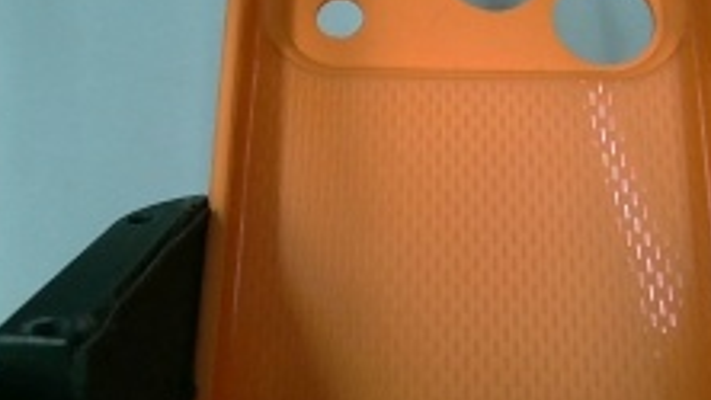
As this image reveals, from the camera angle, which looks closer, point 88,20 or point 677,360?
point 677,360

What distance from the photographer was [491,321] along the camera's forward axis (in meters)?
0.085

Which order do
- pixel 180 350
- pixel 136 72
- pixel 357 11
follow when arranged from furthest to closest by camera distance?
pixel 136 72
pixel 357 11
pixel 180 350

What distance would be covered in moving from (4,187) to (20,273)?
23 millimetres

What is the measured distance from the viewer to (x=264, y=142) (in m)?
0.094

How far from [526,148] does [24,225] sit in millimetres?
139

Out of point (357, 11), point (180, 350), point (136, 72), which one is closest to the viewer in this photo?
point (180, 350)

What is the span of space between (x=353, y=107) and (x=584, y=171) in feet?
0.105

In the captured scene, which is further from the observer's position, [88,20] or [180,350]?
[88,20]

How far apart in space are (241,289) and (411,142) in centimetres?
2.9

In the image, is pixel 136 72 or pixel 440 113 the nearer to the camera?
pixel 440 113

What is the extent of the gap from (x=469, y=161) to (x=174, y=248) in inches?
1.53

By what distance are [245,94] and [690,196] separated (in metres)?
0.060

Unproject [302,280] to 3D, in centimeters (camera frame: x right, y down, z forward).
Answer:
(-0.7, 1.0, 8.9)

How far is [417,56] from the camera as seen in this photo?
97 millimetres

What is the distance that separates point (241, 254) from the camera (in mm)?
90

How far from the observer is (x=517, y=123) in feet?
0.304

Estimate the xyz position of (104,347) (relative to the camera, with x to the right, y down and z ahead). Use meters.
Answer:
(-0.022, 0.013, 0.063)

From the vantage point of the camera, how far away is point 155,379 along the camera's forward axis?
0.242ft

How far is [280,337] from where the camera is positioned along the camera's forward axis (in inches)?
3.42

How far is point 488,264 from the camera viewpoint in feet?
0.287

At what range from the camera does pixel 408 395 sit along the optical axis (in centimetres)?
8.3

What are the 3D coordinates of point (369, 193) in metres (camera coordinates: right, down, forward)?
(0.002, -0.001, 0.092)
